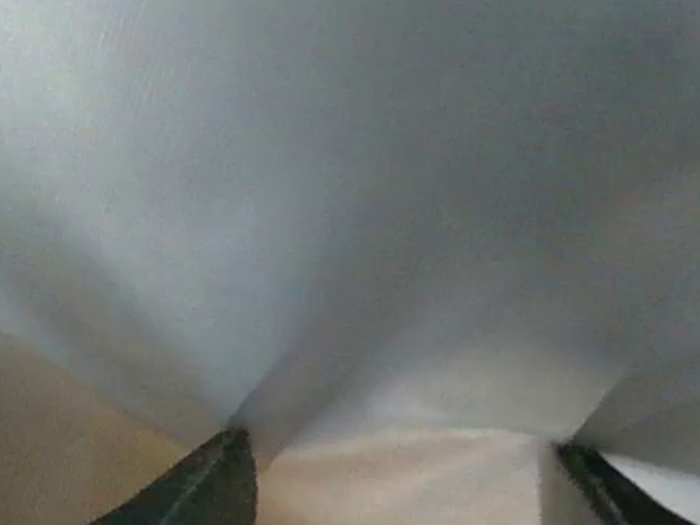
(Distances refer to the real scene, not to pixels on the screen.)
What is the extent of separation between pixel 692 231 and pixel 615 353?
22mm

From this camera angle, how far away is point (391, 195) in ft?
0.38

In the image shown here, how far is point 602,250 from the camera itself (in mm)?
115

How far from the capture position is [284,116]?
10.9cm

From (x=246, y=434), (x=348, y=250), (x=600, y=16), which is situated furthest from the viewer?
(x=246, y=434)

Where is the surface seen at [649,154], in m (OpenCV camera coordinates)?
(0.035, -0.012, 0.106)

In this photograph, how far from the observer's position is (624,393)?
0.425 ft

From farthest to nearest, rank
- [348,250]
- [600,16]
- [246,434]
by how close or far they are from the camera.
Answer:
[246,434] → [348,250] → [600,16]

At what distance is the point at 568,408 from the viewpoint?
134 mm

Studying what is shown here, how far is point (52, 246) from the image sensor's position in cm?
12.5

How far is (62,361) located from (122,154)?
0.04 m

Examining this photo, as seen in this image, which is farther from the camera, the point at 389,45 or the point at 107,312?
the point at 107,312

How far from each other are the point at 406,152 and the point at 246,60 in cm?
2.1

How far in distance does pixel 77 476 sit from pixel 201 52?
3.01 inches

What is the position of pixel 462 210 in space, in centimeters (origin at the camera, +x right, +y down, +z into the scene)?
(1.4, -0.6, 11.5)

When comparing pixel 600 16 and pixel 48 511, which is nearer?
pixel 600 16

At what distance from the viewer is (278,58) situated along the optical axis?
105mm

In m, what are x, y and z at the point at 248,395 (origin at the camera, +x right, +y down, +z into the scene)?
(-0.015, 0.021, 0.140)

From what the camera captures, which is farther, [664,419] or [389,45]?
[664,419]

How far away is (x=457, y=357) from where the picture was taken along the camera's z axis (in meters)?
0.13

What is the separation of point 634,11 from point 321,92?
0.04 meters

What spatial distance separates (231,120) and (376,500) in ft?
0.23

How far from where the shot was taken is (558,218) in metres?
0.11
